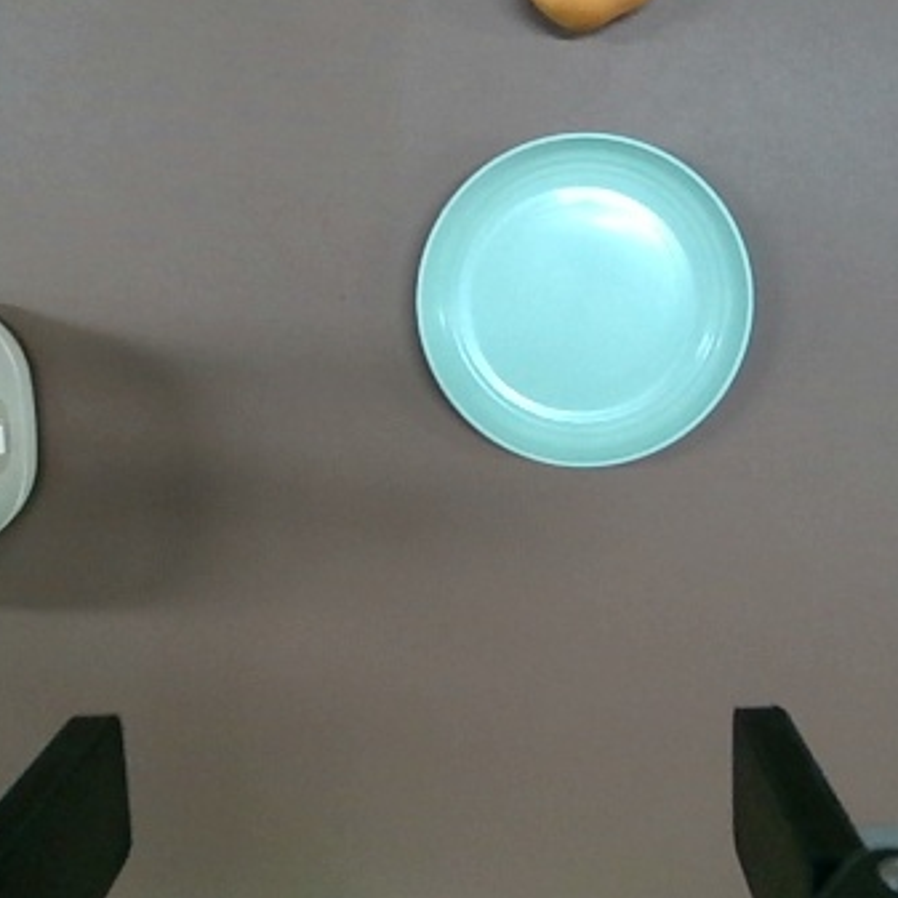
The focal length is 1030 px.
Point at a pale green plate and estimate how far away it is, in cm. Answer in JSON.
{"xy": [584, 286], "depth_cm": 62.2}
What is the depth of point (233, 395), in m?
0.650
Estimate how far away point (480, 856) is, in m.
0.682
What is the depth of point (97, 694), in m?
0.681
